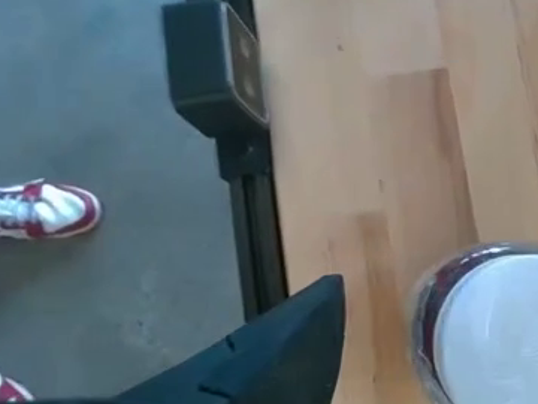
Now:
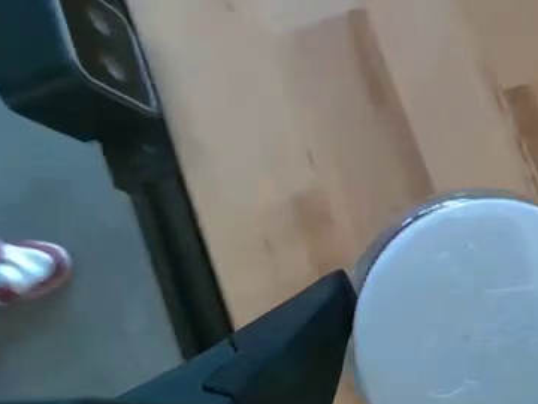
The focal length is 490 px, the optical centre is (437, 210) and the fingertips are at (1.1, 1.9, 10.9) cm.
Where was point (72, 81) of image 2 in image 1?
[225, 97]
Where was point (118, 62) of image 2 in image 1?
[251, 81]
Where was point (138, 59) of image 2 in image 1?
[261, 78]
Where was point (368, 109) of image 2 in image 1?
[434, 154]
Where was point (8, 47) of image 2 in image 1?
[185, 62]
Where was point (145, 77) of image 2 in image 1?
[264, 93]
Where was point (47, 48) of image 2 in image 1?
[213, 69]
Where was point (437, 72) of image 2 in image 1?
[496, 133]
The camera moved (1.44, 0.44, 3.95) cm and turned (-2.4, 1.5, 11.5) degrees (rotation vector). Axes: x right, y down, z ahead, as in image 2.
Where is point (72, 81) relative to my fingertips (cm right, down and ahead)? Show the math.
In image 1: (225, 97)
Lens distortion: small
Corrected for the turn = (225, 97) rotated by (2.4, -1.5, -11.5) degrees = (187, 121)
Disparity in x = 187 - 72 = 115 px
Pixels from centre = 187 - 437 = -250 px
Depth = (focal length × move right - pixels from centre × move ahead) / disparity = (490 × 1.44 - (-250) × 3.95) / 115 = (705.6 - (-987.5)) / 115 = 1693.1 / 115 = 14.7 cm
Right of the camera ≈ -11.1 cm
Down from the camera ≈ -3.9 cm
Offset = (right, down, depth) - fingertips = (-11.1, -3.9, 14.7) - (1.1, 1.9, 10.9) = (-12.2, -5.8, 3.8) cm
Would the fingertips close on that exact spot? no
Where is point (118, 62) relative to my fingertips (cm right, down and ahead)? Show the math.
In image 1: (251, 81)
Lens distortion: small
Corrected for the turn = (251, 81) rotated by (2.4, -1.5, -11.5) degrees = (210, 99)
Disparity in x = 210 - 118 = 92 px
Pixels from centre = 210 - 437 = -227 px
Depth = (focal length × move right - pixels from centre × move ahead) / disparity = (490 × 1.44 - (-227) × 3.95) / 92 = (705.6 - (-896.65)) / 92 = 1602.25 / 92 = 17.4 cm
Right of the camera ≈ -11.5 cm
Down from the camera ≈ -5.4 cm
Offset = (right, down, depth) - fingertips = (-11.5, -5.4, 17.4) - (1.1, 1.9, 10.9) = (-12.6, -7.3, 6.5) cm
Would the fingertips close on that exact spot? no
